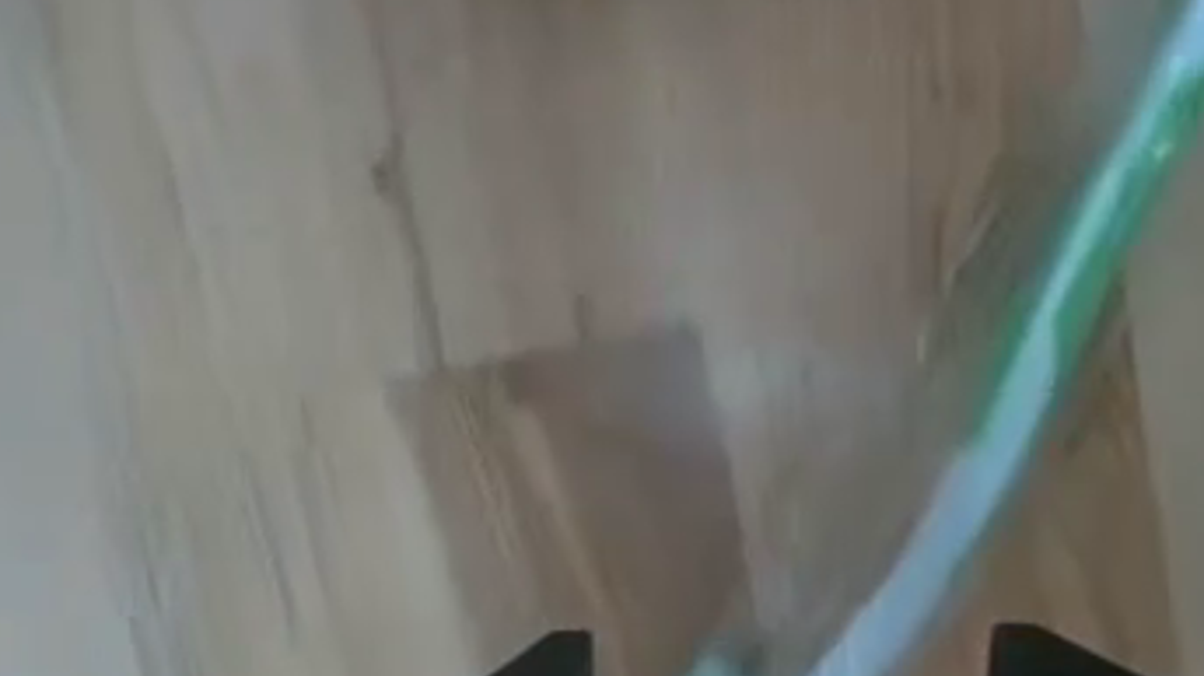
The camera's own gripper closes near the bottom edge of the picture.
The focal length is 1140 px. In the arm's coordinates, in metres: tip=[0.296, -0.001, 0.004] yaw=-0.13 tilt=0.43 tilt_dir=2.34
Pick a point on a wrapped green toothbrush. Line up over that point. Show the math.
Wrapped green toothbrush: at (974, 429)
Spot straight below the gripper: (836, 641)
Gap right in the image: about 0.014 m
Gap up in the image: about 0.023 m
Image right, in the arm's axes = (cos(yaw), sin(yaw)) = (cos(-0.13), sin(-0.13)) = (0.992, -0.130)
Image up, in the arm's axes = (-sin(yaw), cos(yaw)) = (0.130, 0.992)
Move = gap right * image right + gap up * image up = 0.014 * (0.992, -0.130) + 0.023 * (0.130, 0.992) = (0.017, 0.021) m
New position = tip + move = (0.296, -0.001) + (0.017, 0.021) = (0.313, 0.020) m
Distance to move = sqrt(0.017^2 + 0.021^2) = 0.027 m
Lined up to begin with (within 0.02 m)? 0.027 >= 0.02, so no
